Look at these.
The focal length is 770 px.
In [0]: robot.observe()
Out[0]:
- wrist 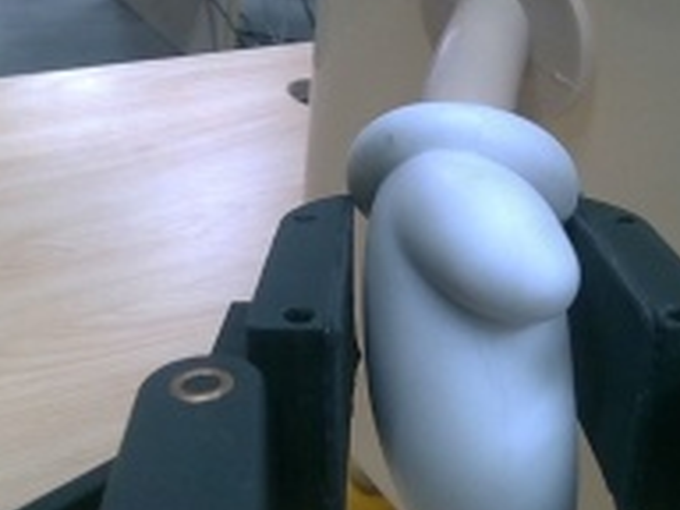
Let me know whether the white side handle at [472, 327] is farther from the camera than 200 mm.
No.
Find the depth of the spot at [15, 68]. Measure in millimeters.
1759 mm.
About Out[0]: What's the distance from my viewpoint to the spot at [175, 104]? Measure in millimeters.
524 mm.
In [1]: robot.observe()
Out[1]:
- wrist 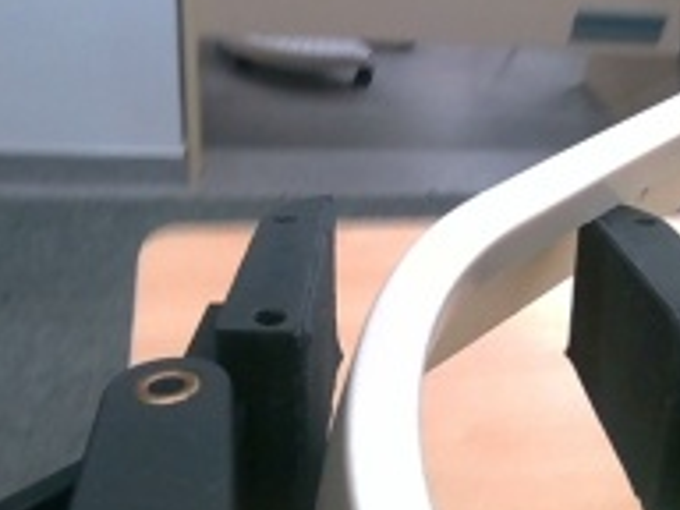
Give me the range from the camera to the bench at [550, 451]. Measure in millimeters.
379 mm.
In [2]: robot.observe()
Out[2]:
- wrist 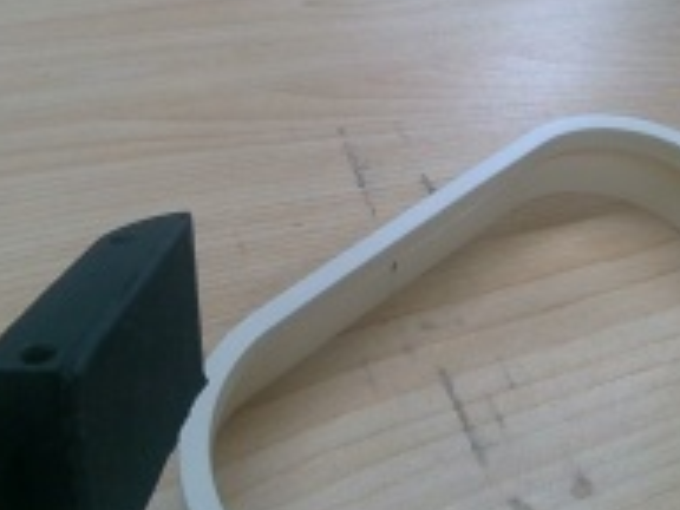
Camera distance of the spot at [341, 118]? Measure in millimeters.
272 mm.
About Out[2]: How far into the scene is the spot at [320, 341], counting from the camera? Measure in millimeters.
206 mm.
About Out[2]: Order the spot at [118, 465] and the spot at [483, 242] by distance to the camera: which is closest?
The spot at [118, 465].
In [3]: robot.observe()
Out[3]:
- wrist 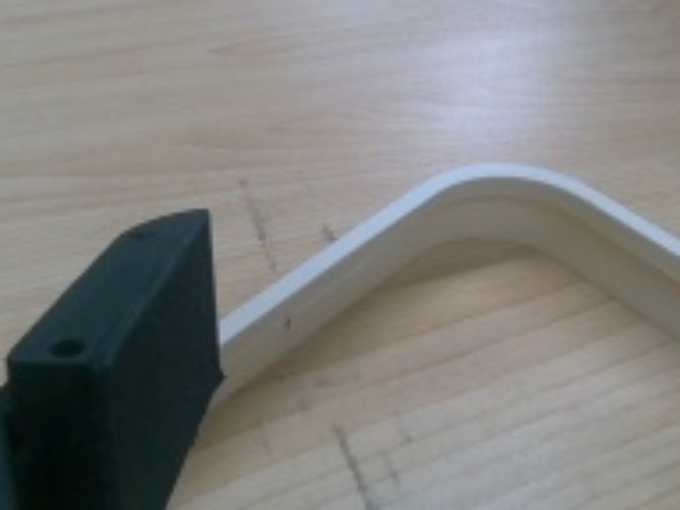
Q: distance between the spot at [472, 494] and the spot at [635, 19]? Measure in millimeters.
269 mm.
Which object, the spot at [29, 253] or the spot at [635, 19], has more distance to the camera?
The spot at [635, 19].
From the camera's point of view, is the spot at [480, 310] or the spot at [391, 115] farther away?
The spot at [391, 115].
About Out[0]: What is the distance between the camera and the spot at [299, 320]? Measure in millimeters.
76 mm.
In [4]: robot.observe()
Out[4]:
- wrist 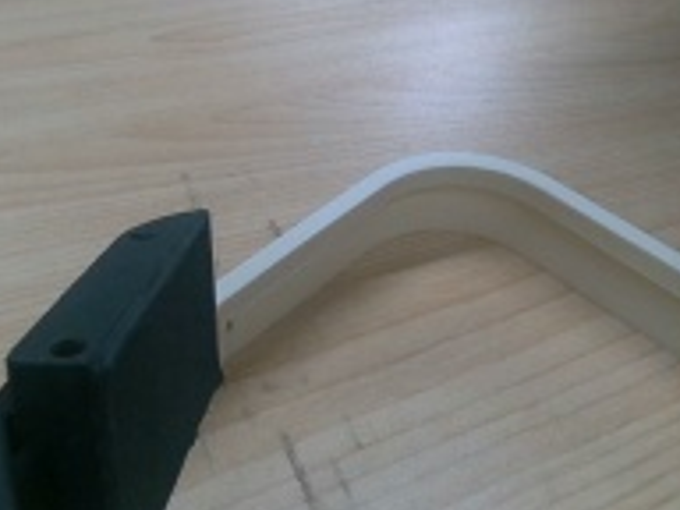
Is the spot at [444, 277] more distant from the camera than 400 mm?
No.
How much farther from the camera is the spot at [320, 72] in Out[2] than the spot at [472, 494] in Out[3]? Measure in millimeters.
95 mm.
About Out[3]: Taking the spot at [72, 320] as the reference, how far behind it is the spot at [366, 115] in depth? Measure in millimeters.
222 mm.
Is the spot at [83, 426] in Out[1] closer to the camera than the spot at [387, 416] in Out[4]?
No.
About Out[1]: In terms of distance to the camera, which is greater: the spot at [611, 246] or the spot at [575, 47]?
The spot at [575, 47].
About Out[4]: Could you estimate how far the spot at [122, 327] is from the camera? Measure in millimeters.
74 mm.
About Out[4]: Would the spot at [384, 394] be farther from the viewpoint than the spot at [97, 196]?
No.
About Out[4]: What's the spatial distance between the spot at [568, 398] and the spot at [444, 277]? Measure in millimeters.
51 mm.
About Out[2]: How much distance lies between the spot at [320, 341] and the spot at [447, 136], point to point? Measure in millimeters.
99 mm.
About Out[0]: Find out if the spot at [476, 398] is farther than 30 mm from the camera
Yes.
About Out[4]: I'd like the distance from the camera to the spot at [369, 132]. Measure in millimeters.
278 mm.
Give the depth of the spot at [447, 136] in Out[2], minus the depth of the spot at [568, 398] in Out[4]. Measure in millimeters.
60 mm.
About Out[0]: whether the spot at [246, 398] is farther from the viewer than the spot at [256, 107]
No.
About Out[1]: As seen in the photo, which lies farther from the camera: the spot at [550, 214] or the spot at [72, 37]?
The spot at [72, 37].
